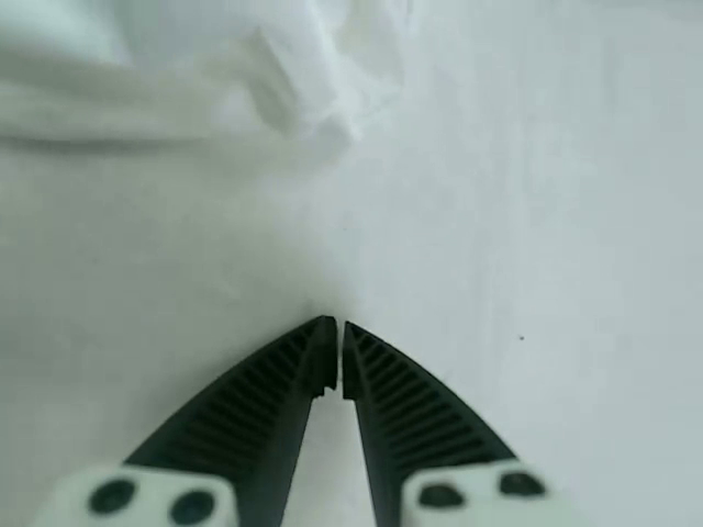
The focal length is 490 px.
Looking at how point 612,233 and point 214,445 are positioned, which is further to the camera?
point 612,233

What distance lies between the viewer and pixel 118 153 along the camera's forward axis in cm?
11.4

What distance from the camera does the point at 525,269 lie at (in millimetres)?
127

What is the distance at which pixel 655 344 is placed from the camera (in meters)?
0.134

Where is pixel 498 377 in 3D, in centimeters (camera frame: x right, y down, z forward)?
(3.6, 3.0, 13.0)

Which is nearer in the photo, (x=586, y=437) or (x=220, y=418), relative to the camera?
(x=220, y=418)

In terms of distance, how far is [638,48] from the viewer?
4.85 inches

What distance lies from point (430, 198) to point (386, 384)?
4.7 centimetres

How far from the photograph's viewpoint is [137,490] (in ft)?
0.236

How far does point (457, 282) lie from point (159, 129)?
80 millimetres

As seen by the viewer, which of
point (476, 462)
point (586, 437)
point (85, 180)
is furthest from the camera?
point (586, 437)

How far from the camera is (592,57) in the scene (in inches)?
4.81

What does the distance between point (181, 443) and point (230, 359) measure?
0.036 metres

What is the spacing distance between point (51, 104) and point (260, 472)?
92 millimetres

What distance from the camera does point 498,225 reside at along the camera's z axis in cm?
12.5

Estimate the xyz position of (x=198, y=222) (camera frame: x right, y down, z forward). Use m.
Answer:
(-0.039, -0.010, 0.118)

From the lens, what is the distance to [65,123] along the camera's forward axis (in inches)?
4.37

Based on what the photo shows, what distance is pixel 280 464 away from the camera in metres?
0.093

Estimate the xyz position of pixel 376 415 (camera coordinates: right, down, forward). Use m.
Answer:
(0.003, 0.029, 0.095)

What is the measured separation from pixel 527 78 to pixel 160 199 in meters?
0.093

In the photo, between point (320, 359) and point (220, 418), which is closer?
point (220, 418)

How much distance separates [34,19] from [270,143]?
0.055 metres

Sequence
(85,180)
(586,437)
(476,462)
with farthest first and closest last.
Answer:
(586,437), (85,180), (476,462)
